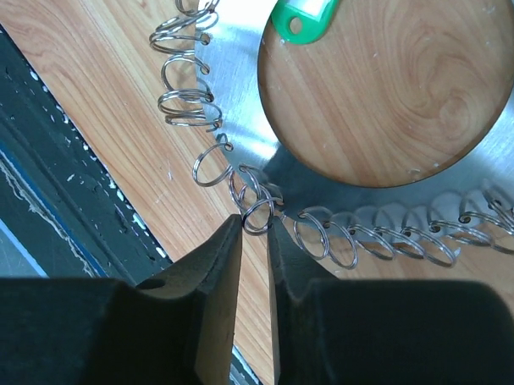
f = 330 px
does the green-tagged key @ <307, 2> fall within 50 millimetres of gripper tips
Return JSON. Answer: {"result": false}
